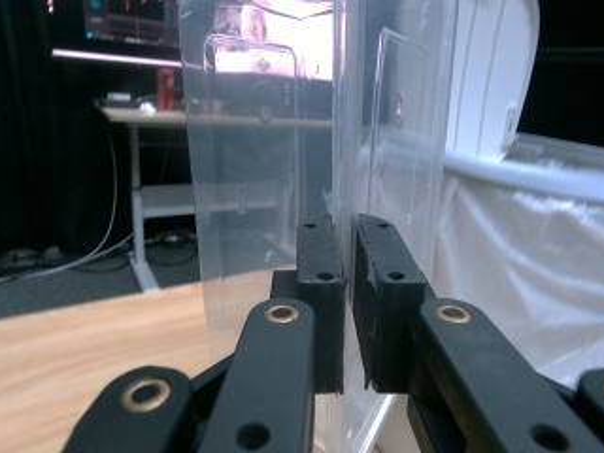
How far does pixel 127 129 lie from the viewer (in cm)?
178.5

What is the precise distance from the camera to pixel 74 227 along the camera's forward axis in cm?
186.6

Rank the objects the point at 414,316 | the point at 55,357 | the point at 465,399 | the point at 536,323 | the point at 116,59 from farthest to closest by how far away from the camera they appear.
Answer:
1. the point at 116,59
2. the point at 55,357
3. the point at 536,323
4. the point at 414,316
5. the point at 465,399

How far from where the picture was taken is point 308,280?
81 mm

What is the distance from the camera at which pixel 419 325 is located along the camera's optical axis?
7.2cm

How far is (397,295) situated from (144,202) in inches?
73.54

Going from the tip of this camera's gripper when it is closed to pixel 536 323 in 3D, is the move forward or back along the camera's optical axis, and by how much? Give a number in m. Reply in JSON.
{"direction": "forward", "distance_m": 0.089}

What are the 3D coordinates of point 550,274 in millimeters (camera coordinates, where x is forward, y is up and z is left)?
(199, -24, -121)

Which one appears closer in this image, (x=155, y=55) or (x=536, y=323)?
(x=536, y=323)

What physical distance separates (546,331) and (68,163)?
1.972m

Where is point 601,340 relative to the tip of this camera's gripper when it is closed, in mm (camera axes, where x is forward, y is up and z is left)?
(86, -49, -138)

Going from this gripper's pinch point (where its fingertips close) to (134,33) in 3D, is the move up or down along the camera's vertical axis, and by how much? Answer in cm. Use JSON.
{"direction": "up", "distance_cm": 75.1}

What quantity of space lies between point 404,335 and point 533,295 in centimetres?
15.6

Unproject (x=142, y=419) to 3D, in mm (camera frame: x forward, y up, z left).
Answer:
(51, -24, 20)

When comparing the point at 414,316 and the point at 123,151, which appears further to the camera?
the point at 123,151

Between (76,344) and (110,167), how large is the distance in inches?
63.04

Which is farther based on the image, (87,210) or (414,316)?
(87,210)

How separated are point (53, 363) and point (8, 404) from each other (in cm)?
5.4

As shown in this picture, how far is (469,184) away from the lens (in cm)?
22.1

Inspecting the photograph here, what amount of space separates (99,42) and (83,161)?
52.8cm

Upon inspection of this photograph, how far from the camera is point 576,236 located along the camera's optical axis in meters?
0.191

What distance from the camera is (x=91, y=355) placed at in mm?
410

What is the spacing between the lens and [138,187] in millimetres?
1716

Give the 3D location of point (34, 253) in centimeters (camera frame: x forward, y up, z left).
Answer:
(184.2, -12.4, 120.6)

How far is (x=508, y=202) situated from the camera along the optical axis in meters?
0.206

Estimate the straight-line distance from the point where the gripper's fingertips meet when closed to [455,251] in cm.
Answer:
13.9

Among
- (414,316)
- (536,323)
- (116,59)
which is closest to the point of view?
(414,316)
